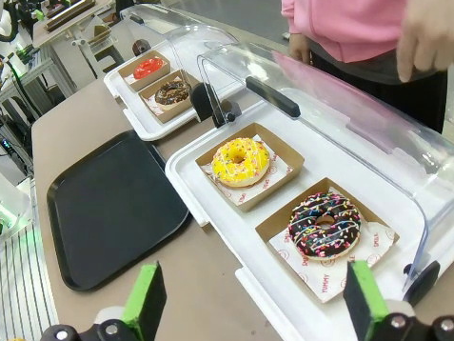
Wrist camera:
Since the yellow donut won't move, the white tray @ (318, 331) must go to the left in the image to meet it.
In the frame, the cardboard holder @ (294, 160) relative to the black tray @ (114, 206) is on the right.
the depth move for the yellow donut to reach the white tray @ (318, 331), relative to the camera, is closer
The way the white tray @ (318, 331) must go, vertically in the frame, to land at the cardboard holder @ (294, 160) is up.
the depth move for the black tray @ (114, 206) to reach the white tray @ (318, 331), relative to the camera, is closer
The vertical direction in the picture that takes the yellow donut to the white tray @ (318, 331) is down.
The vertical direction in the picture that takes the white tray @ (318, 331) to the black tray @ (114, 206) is up.
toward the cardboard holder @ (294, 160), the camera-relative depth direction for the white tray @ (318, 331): farther
